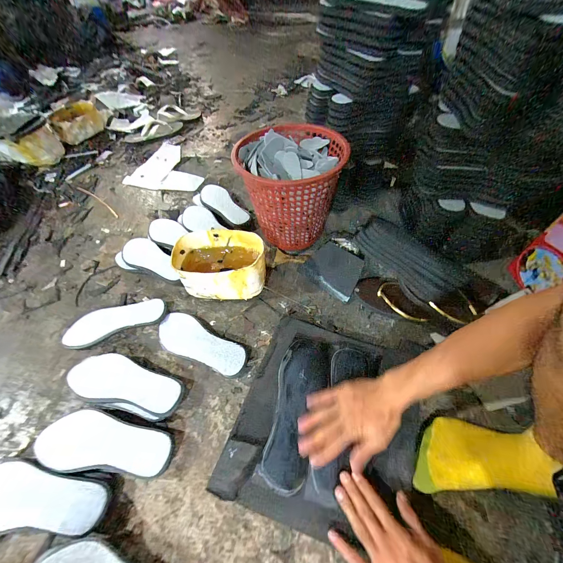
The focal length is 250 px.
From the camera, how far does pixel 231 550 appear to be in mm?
380

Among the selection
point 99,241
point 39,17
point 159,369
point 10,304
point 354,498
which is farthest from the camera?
point 39,17

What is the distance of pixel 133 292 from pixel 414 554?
28.03 inches

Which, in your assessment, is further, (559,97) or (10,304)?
(10,304)

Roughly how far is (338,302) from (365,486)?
34.1cm

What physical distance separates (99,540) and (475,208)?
36.45 inches

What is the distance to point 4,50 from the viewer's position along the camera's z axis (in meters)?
1.10

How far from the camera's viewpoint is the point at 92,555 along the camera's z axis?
357mm

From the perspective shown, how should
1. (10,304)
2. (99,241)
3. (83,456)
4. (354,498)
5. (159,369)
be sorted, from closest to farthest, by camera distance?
(354,498) → (83,456) → (159,369) → (10,304) → (99,241)

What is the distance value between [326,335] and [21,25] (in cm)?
190.6

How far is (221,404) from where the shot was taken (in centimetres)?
49.5

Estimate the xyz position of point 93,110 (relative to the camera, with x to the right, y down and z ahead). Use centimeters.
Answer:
(-79.5, -72.2, 104.4)

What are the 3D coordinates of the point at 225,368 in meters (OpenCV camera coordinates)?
(-0.116, 0.182, 0.518)

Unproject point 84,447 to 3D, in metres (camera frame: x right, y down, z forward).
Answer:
(-0.340, 0.287, 0.427)

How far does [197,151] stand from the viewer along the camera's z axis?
1045 mm

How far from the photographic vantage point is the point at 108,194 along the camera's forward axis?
87.6 cm

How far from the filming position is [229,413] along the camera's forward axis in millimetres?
484

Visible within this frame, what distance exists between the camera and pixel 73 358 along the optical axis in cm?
54.6

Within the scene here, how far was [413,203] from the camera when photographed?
1.975ft

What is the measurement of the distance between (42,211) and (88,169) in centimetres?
25.3

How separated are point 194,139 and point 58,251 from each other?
688 millimetres

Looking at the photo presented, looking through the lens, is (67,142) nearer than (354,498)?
No
